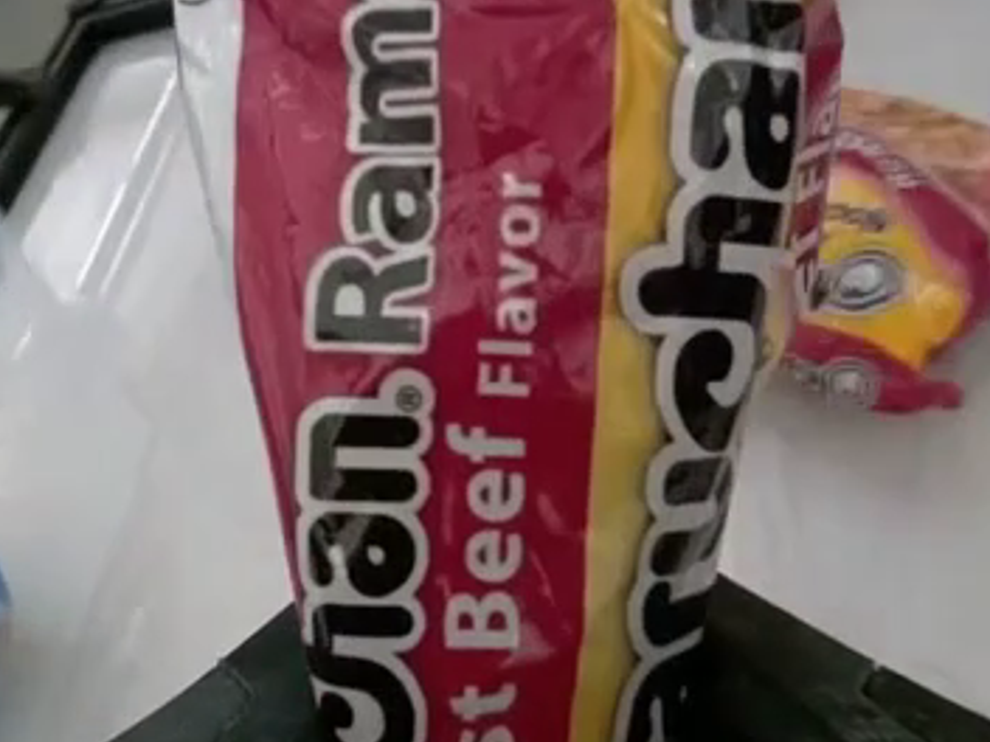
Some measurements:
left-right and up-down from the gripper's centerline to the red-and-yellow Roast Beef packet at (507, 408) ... 0.5 centimetres to the left, 3.5 centimetres up
